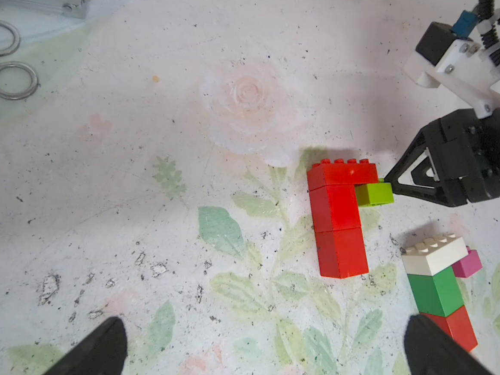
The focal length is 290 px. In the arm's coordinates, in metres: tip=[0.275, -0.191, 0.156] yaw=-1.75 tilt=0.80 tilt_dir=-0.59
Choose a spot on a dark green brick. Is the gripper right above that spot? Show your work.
Dark green brick: at (437, 294)
Going straight down, the gripper lands at: (198, 284)
Error right in the image ≈ 0.233 m
Error up in the image ≈ -0.017 m
Image right, in the arm's axes = (cos(yaw), sin(yaw)) = (cos(-1.75), sin(-1.75)) = (-0.178, -0.984)
Image up, in the arm's axes = (-sin(yaw), cos(yaw)) = (0.984, -0.178)
Move = error right · image right + error up · image up = 0.233 · (-0.178, -0.984) + (-0.017) · (0.984, -0.178) = (-0.058, -0.226) m
Target = tip + move = (0.275, -0.191) + (-0.058, -0.226) = (0.217, -0.417) m
Distance to move = √((-0.058)² + (-0.226)²) = 0.233 m
Lined up (within 0.02 m)? 0.233 ≥ 0.02, so no
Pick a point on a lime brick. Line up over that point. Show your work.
Lime brick: at (374, 194)
Going straight down, the gripper lands at: (198, 284)
Error right in the image ≈ 0.157 m
Error up in the image ≈ 0.073 m
Image right, in the arm's axes = (cos(yaw), sin(yaw)) = (cos(-1.75), sin(-1.75)) = (-0.178, -0.984)
Image up, in the arm's axes = (-sin(yaw), cos(yaw)) = (0.984, -0.178)
Move = error right · image right + error up · image up = 0.157 · (-0.178, -0.984) + 0.073 · (0.984, -0.178) = (0.044, -0.167) m
Target = tip + move = (0.275, -0.191) + (0.044, -0.167) = (0.319, -0.358) m
Distance to move = √(0.044² + (-0.167)²) = 0.173 m
Already lined up (within 0.02 m)? 0.173 ≥ 0.02, so no
